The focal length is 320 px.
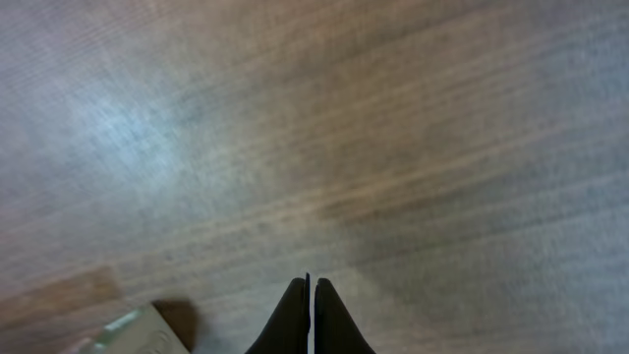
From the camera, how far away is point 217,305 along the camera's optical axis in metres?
0.132

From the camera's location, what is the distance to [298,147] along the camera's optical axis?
11.3cm

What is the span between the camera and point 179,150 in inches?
4.68

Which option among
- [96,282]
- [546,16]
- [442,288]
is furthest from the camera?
[96,282]

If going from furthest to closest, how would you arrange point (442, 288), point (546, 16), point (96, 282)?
point (96, 282) → point (442, 288) → point (546, 16)

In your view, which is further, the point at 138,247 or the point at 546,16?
the point at 138,247

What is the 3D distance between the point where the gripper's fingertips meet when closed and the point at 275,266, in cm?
3.2

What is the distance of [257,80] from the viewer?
0.359 feet

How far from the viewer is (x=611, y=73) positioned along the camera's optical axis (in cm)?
9.5

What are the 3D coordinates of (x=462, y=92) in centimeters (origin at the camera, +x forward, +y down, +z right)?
(10.2, -2.7, 4.8)

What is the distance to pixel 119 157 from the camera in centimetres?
12.3

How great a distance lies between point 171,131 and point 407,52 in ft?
0.285

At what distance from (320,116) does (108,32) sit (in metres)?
0.082

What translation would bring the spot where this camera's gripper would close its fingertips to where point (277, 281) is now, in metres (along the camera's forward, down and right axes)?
(0.031, 0.007, -0.013)

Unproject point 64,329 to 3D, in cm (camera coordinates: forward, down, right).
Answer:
(14.6, 7.1, -11.4)

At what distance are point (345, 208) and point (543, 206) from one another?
6.6cm

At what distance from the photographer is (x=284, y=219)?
0.391ft

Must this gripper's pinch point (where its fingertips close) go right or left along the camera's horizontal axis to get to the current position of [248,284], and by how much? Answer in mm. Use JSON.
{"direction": "left", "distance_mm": 25}

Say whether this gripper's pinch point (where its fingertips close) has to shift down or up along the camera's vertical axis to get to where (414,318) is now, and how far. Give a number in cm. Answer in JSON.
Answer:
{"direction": "down", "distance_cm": 2.0}

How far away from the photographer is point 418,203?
0.365ft

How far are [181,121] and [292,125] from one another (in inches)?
1.63

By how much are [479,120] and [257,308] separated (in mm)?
108

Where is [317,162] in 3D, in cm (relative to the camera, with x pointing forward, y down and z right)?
(11.3, -0.5, 0.2)

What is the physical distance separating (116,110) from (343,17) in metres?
0.089

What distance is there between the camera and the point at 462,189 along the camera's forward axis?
108 mm
